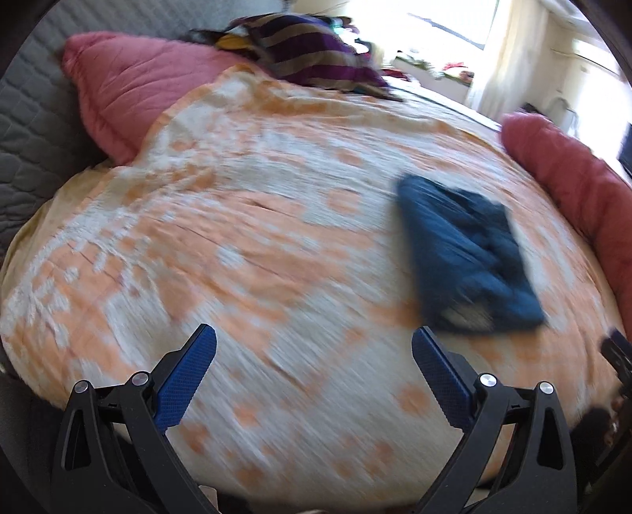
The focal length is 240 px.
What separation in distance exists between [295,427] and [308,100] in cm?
55.8

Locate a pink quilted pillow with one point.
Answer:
[130, 91]

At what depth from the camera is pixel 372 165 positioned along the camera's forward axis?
359mm

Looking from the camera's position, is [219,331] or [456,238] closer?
[219,331]

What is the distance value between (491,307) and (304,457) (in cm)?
20.2

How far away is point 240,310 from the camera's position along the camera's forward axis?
6.52 inches

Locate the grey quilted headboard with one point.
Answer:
(31, 118)

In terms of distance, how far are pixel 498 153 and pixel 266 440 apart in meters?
0.97

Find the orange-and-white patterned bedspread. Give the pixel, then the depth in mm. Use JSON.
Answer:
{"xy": [245, 245], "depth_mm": 206}

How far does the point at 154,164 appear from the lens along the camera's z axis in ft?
0.80

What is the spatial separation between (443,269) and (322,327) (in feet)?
0.34

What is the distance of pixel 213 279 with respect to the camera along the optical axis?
174mm

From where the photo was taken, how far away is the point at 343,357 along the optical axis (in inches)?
6.22

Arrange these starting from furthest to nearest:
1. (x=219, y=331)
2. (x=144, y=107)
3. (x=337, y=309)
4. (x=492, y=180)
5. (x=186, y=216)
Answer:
1. (x=492, y=180)
2. (x=144, y=107)
3. (x=186, y=216)
4. (x=337, y=309)
5. (x=219, y=331)

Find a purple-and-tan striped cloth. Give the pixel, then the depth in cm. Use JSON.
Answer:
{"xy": [313, 59], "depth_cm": 48.7}

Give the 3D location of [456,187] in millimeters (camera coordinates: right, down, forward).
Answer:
(254, -125, 372)

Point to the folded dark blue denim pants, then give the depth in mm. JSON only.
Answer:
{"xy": [467, 253], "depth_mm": 186}

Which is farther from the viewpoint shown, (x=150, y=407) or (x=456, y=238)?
(x=456, y=238)

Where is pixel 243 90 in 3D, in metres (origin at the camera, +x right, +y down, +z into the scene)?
(-0.141, -0.329, 0.382)

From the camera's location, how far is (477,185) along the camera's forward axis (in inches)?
15.96

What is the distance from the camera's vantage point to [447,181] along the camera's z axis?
1.253 feet

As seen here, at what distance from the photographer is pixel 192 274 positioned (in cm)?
17.1
